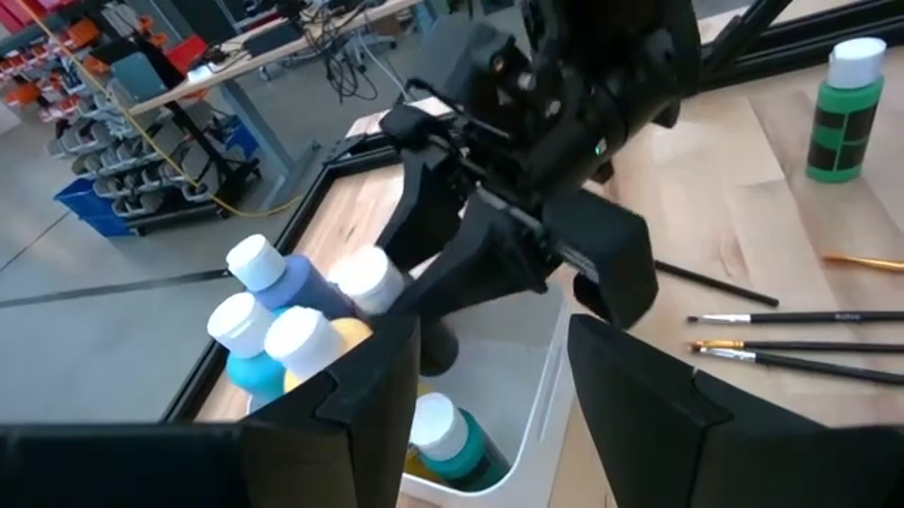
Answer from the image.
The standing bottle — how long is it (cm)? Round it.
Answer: 10 centimetres.
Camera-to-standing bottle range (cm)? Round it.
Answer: 31 centimetres.
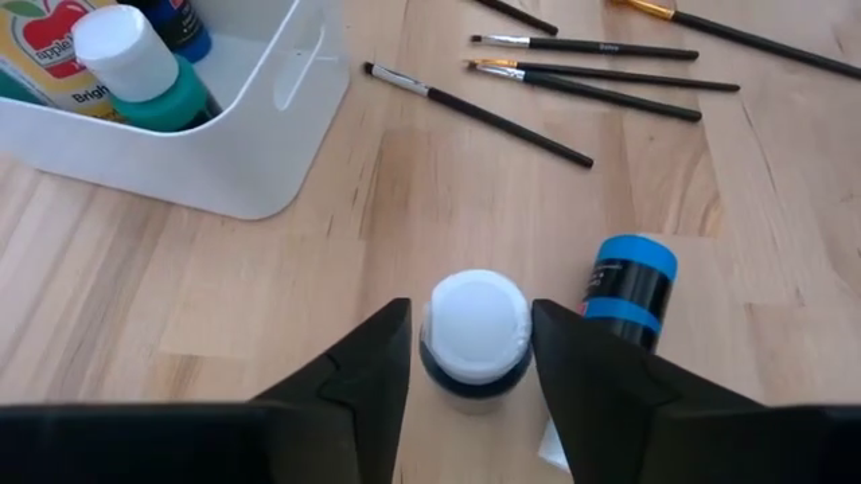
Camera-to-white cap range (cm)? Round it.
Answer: 10 centimetres.
